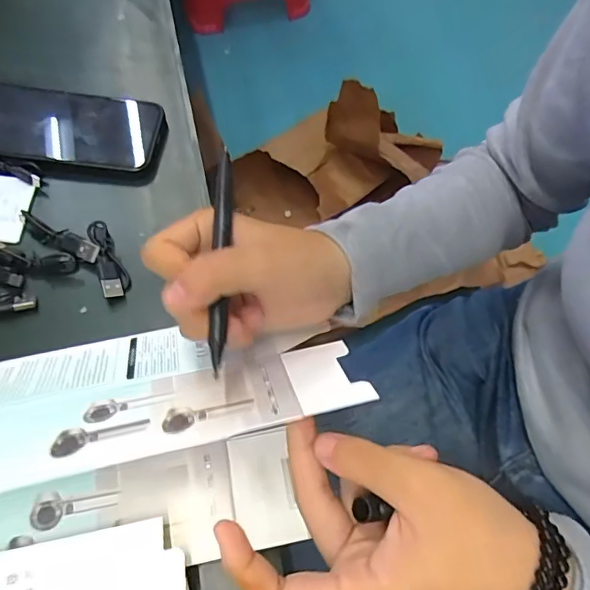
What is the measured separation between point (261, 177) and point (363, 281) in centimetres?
97.6

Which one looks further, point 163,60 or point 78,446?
point 163,60

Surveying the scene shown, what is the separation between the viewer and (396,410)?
40.7cm

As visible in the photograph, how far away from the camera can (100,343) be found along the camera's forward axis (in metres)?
0.319

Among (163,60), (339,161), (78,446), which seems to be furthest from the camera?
(339,161)

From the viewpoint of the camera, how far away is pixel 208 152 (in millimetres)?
1128

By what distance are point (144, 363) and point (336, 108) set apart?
891 millimetres

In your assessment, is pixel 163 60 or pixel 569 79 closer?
pixel 569 79

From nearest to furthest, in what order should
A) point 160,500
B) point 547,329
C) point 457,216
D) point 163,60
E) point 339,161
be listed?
point 160,500 → point 457,216 → point 547,329 → point 163,60 → point 339,161

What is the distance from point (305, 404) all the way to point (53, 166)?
27.6cm

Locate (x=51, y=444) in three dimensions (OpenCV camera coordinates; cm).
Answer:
(-11.3, 6.9, 23.9)

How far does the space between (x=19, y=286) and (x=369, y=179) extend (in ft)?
3.121

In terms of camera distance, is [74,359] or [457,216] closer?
[74,359]

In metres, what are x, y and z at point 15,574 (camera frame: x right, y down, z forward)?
(-0.131, 0.131, 0.242)

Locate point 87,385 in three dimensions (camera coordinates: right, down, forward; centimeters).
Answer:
(-11.3, 4.9, 28.2)

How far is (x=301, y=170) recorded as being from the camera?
48.63 inches

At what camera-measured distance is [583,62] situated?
10.56 inches

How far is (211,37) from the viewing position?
5.318ft

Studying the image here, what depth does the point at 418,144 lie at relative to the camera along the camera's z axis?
1228mm

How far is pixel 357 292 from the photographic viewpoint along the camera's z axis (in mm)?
294

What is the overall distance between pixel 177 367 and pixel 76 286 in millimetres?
112

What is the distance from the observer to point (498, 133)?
0.369 m

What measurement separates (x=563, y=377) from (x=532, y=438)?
0.168 ft
